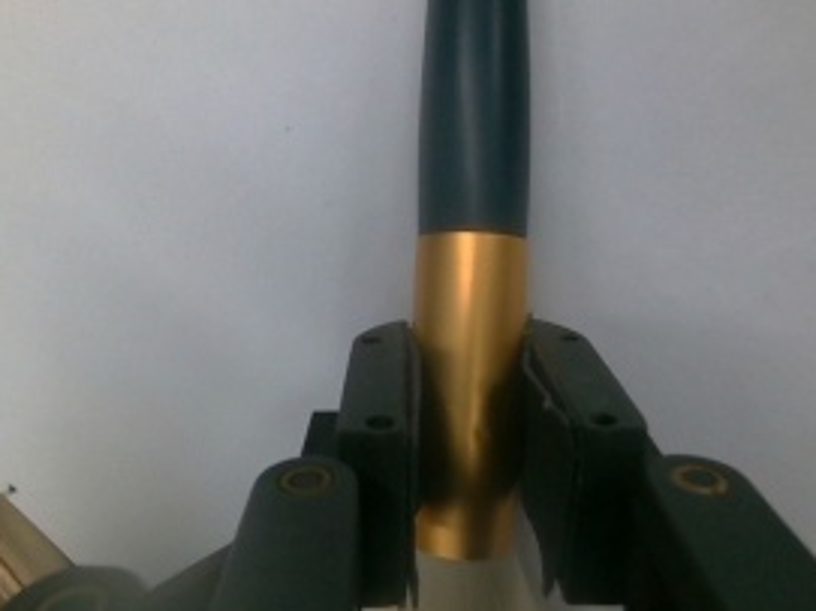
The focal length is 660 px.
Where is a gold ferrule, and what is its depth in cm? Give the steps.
Pixel: (474, 263)
Opposite edges: (469, 233), (469, 558)
Apparent span = 558 − 233 = 325 px
Actual span ≈ 4.3 cm
Depth = focal length × actual span ÷ apparent span = 660 × 4.3 ÷ 325 = 8.7 cm
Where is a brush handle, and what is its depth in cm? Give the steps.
Pixel: (474, 127)
Opposite edges: (423, 106), (528, 106)
Apparent span = 528 − 423 = 105 px
Actual span ≈ 1.4 cm
Depth = focal length × actual span ÷ apparent span = 660 × 1.4 ÷ 105 = 8.8 cm
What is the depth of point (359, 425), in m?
0.070
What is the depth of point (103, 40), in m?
0.122
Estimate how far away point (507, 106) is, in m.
0.082
